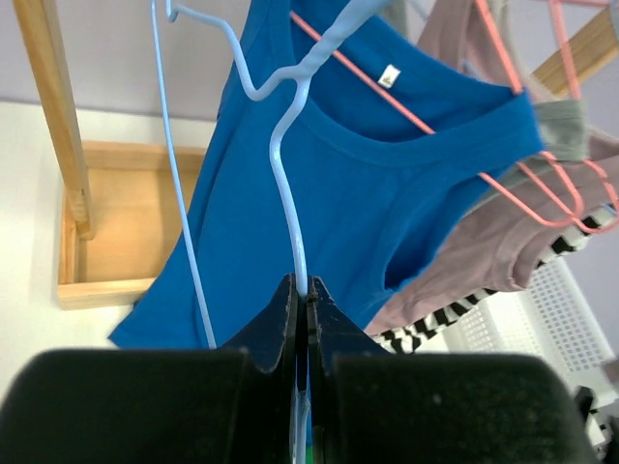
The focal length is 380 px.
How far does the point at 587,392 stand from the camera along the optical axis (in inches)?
14.47

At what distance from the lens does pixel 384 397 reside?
1.24 inches

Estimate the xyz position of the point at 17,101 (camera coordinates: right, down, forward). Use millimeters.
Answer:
(-461, -212, 586)

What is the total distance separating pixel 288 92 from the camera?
358 millimetres

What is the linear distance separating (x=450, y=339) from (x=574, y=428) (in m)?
0.71

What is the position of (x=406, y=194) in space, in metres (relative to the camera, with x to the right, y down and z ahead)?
(0.088, -0.038, 0.348)

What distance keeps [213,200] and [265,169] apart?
0.08 meters

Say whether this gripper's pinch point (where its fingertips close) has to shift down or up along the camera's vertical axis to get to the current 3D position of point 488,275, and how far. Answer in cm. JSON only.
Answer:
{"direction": "down", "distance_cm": 3.4}

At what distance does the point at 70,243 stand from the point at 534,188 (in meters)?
0.55

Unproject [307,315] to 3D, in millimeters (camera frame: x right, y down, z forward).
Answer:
(-1, 21, 101)

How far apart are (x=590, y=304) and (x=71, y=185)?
942 millimetres

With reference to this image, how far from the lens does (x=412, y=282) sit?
58.6 cm

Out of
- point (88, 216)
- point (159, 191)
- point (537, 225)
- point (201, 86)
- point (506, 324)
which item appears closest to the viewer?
point (537, 225)

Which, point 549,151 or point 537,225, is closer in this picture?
point 549,151

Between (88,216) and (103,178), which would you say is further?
(103,178)

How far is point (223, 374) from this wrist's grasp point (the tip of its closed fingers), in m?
0.12

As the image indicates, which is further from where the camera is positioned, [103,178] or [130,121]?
[130,121]

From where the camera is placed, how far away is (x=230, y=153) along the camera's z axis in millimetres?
419

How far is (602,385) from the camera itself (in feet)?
2.17

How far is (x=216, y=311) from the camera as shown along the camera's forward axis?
0.50m

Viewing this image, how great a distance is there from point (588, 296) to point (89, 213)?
92.8cm

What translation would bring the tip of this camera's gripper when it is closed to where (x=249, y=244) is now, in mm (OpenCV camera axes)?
(-76, -9, 328)

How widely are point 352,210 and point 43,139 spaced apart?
19.66 inches

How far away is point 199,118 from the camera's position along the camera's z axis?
70.8 centimetres

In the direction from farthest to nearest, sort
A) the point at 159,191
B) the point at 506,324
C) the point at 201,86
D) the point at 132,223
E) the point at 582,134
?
the point at 506,324
the point at 201,86
the point at 159,191
the point at 132,223
the point at 582,134

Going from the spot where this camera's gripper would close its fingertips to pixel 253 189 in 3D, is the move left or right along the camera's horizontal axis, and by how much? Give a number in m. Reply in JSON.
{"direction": "left", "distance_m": 0.064}

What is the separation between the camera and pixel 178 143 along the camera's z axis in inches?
26.14
